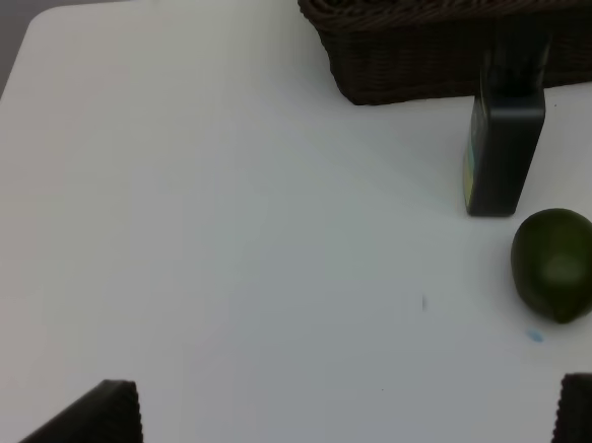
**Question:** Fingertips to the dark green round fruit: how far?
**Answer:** Roughly 0.28m.

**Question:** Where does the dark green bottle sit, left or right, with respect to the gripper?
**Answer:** Right.

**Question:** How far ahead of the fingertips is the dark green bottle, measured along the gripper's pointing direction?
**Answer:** Roughly 0.27m.

